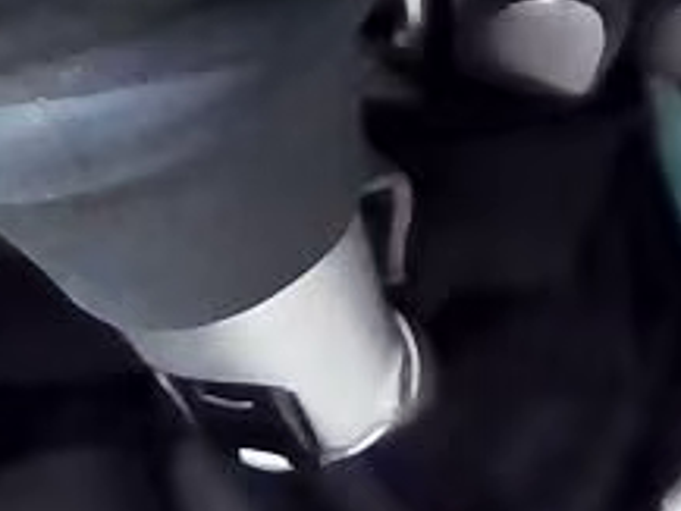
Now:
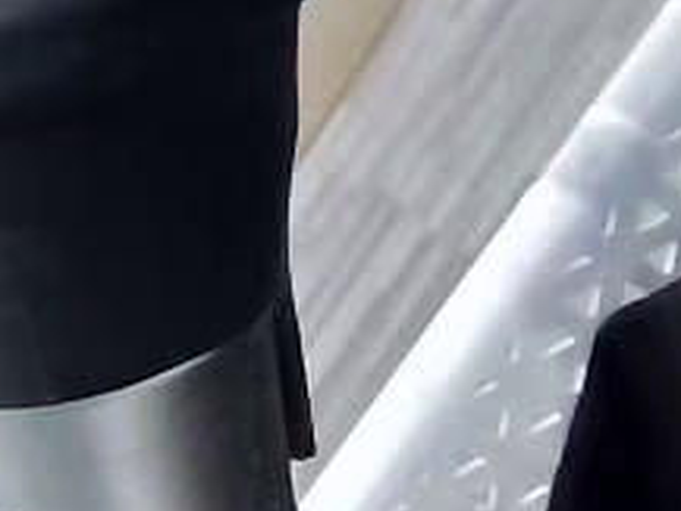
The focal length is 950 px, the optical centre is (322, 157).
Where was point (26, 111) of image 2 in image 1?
on the gripper
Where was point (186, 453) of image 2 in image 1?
on the gripper
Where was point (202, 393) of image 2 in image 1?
on the gripper
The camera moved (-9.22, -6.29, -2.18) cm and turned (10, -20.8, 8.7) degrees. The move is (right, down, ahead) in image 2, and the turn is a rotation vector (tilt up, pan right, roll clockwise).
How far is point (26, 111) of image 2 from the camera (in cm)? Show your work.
Same point in image 1: it moves with the camera, so can't triangulate
Depth by eye ≈ 5.4 cm
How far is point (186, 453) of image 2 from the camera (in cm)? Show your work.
Same point in image 1: it moves with the camera, so can't triangulate
Depth by eye ≈ 6.9 cm
